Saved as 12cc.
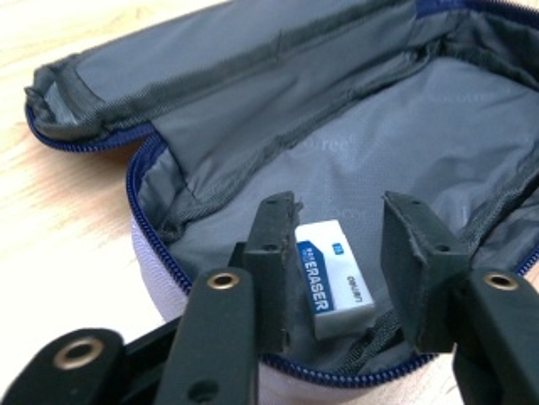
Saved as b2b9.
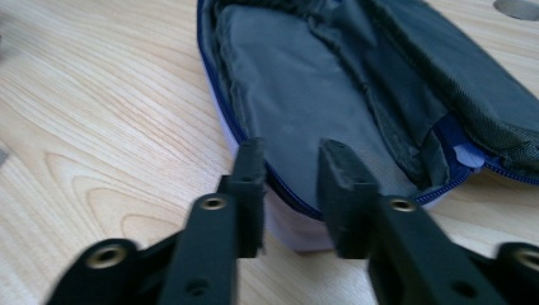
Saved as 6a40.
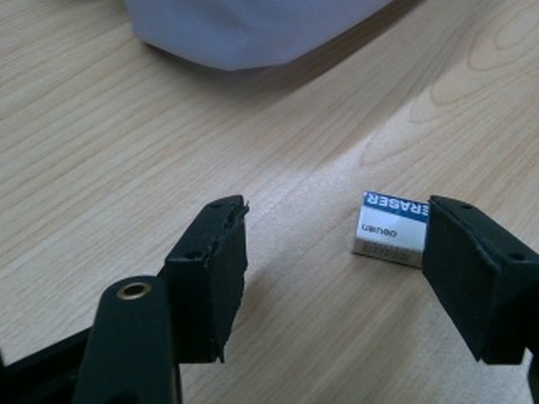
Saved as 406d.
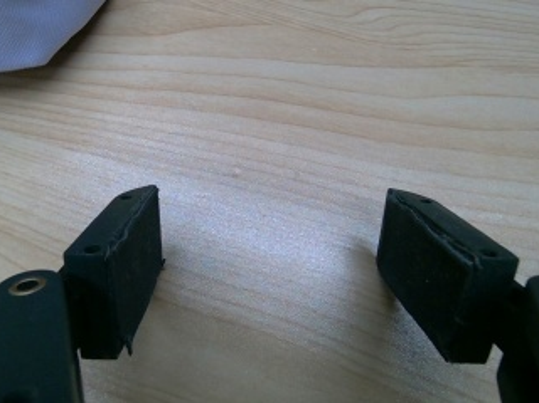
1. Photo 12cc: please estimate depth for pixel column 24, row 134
185 mm
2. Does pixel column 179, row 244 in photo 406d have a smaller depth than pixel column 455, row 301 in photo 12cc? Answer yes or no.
no
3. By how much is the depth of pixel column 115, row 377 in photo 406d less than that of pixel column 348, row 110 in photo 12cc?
97 mm
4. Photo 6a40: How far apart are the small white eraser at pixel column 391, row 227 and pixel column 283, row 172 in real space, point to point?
44 mm
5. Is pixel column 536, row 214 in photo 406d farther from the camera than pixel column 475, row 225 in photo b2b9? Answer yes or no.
no
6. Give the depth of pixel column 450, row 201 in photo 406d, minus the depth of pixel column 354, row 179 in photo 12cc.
-44 mm
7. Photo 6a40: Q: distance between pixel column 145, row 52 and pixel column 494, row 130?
157 mm
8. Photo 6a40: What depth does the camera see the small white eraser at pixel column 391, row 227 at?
113 mm
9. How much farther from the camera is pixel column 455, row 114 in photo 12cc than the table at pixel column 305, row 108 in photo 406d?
49 mm
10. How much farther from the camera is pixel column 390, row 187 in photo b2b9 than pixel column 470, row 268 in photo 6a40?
77 mm
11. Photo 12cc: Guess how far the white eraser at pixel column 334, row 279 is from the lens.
100 mm
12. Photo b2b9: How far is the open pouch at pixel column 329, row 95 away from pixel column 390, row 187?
78 mm
